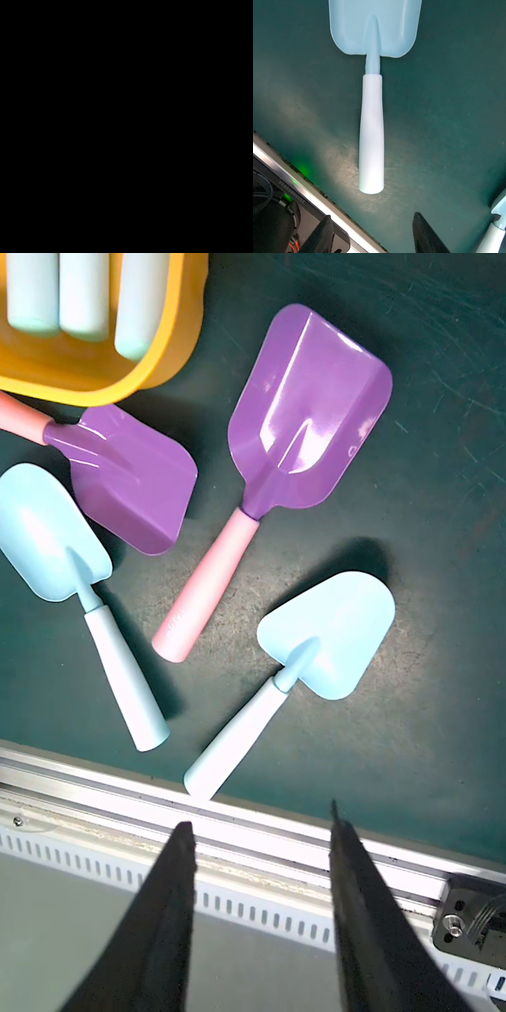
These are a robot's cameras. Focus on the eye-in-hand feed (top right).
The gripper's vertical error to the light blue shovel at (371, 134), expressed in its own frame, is 2.5 centimeters up.
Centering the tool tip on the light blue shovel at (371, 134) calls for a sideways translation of 0.2 centimeters to the left.
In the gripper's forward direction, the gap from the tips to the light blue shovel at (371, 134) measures 4.8 centimeters.
